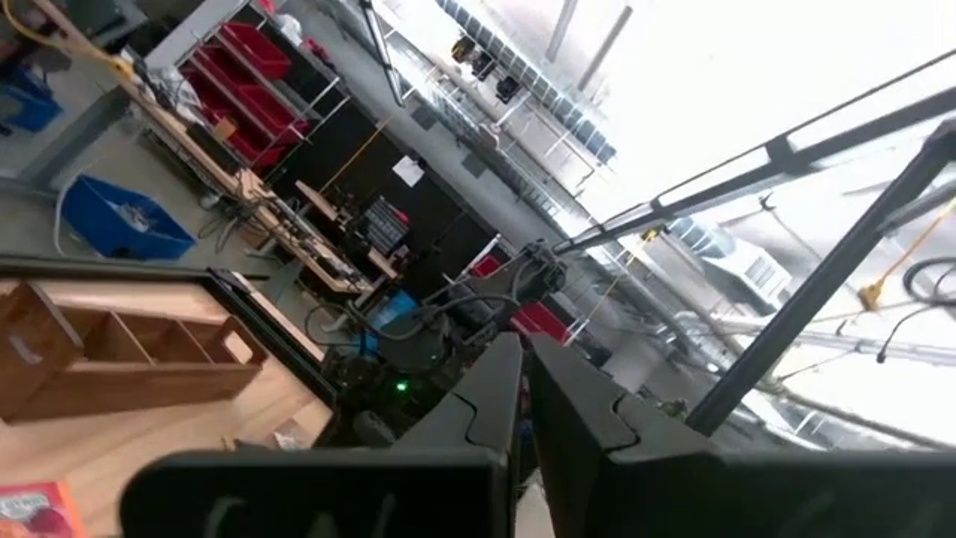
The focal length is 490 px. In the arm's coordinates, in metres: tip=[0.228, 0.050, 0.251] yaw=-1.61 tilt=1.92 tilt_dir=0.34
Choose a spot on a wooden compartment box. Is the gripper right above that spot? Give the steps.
Wooden compartment box: at (78, 372)
Spot straight below the gripper: below the picture
Offset right in the picture ≈ -0.196 m
Offset up in the picture ≈ 0.224 m
Picture right, in the arm's axes = (cos(yaw), sin(yaw)) = (cos(-1.61), sin(-1.61)) = (-0.039, -0.999)
Picture up, in the arm's axes = (-sin(yaw), cos(yaw)) = (0.999, -0.039)
Move = offset right * picture right + offset up * picture up = -0.196 * (-0.039, -0.999) + 0.224 * (0.999, -0.039) = (0.231, 0.187) m
New position = tip + move = (0.228, 0.050) + (0.231, 0.187) = (0.459, 0.237) m
Length of the move = sqrt(0.231^2 + 0.187^2) = 0.297 m
Lined up (within 0.02 m)? 0.297 >= 0.02, so no
